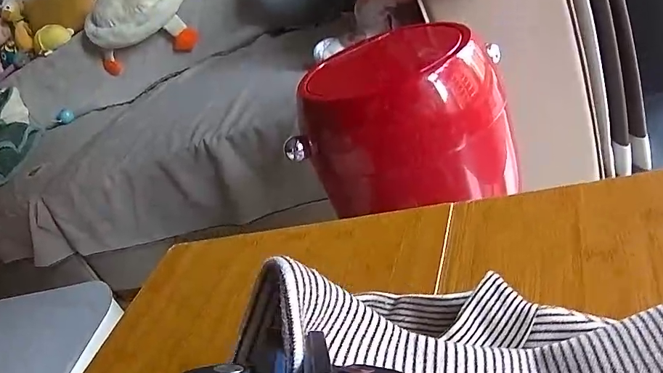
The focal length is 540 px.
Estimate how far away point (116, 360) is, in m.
0.395
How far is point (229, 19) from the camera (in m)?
1.514
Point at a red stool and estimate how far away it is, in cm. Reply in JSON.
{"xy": [401, 118], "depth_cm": 55.7}
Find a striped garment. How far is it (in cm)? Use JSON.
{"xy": [624, 371], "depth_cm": 14.5}
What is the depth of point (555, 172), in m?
0.853
